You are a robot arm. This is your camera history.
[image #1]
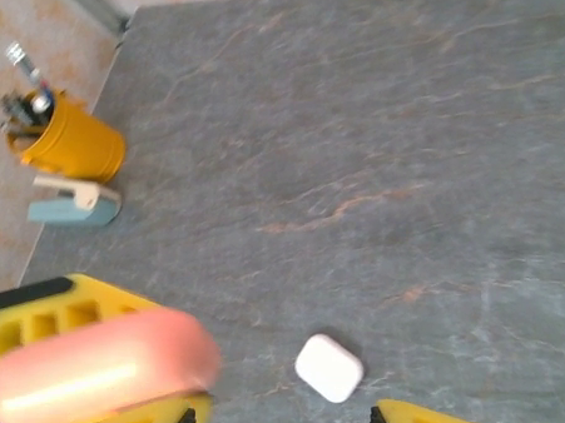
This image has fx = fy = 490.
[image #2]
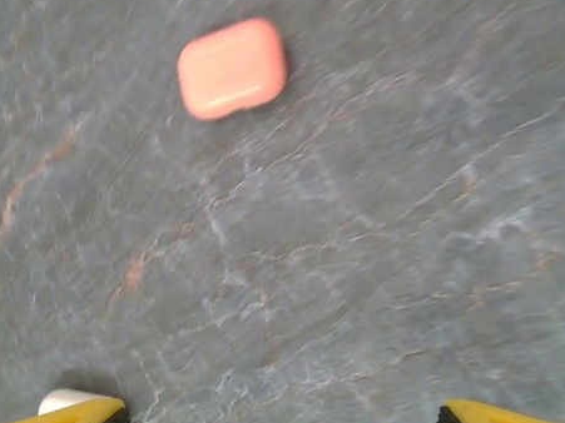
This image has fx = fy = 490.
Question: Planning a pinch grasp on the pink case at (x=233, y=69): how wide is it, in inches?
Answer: 2.4

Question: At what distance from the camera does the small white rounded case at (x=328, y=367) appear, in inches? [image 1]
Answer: 17.0

